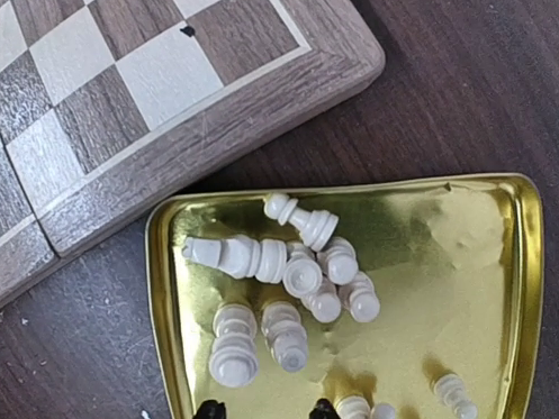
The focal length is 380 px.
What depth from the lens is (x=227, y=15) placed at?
0.123 meters

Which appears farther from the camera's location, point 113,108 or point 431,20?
point 431,20

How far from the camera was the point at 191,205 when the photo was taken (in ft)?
0.500

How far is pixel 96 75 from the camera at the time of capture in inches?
4.85

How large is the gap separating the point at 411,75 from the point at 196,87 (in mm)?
96

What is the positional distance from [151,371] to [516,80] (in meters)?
0.228

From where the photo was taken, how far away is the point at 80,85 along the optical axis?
0.404 feet

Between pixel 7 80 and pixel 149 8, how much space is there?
2.60 inches

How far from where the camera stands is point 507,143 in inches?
6.40

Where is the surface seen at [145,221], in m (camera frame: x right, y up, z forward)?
(-0.056, -0.005, 0.153)

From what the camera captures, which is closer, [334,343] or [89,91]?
[89,91]

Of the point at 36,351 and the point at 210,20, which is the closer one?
the point at 210,20

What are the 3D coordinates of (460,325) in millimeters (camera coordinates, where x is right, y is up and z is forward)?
(87, -55, 163)

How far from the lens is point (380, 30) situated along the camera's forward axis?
15.6 centimetres

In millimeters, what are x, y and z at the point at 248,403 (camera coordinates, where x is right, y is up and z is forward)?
(-14, -89, 159)

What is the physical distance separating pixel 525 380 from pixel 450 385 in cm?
4.6

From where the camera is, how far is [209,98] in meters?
0.125

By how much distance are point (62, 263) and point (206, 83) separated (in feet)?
0.311

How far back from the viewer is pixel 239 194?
145mm

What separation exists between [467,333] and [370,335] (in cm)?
5.1

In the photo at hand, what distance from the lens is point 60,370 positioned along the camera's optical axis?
0.155 meters
